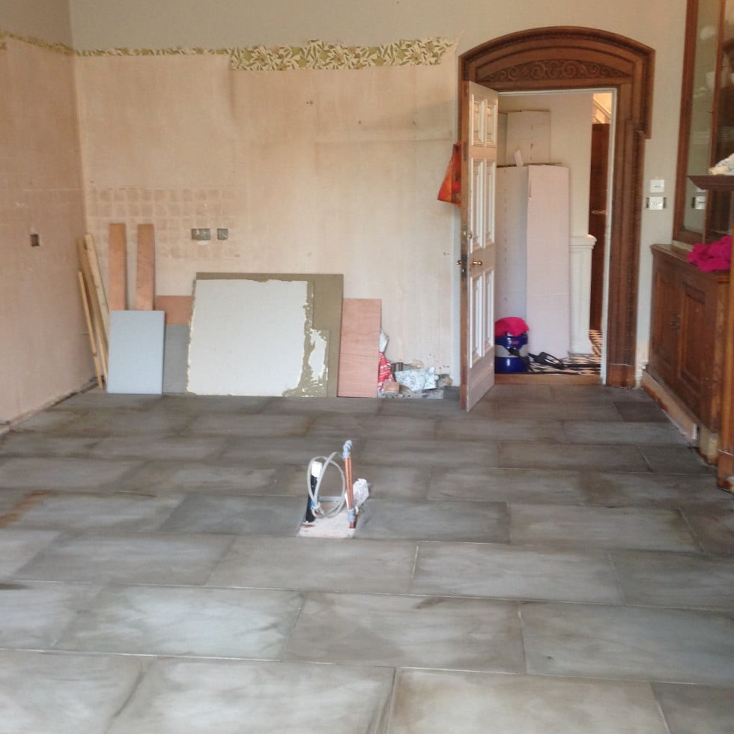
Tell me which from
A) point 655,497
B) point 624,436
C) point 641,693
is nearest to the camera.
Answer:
point 641,693

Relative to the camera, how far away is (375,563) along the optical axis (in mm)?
3516

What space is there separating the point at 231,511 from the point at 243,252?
2.90 metres

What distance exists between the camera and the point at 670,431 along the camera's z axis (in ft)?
17.1

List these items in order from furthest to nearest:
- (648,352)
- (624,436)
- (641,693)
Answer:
(648,352) > (624,436) > (641,693)

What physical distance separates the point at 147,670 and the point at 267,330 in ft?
12.6

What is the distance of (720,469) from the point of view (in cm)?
424

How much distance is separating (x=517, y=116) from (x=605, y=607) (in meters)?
5.22

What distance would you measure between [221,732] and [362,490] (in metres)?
1.84

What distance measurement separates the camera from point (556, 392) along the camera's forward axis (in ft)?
20.5

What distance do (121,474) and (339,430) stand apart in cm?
143

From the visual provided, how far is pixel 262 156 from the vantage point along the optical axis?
6345 millimetres

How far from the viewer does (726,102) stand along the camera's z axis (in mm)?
5201

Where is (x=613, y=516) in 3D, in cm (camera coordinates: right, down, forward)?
(116, 70, 395)

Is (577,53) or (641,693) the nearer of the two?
(641,693)

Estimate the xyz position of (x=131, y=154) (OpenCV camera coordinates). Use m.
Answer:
(-1.82, -1.64, 6.47)

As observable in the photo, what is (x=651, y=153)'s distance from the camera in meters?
6.01

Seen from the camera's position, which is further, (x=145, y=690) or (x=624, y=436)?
(x=624, y=436)

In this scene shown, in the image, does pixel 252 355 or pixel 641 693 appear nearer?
pixel 641 693

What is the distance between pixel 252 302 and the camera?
6442 mm

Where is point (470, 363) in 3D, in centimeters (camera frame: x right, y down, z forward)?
(71, -2, 578)

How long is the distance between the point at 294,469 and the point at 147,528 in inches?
38.9

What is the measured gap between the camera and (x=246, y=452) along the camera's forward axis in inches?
196
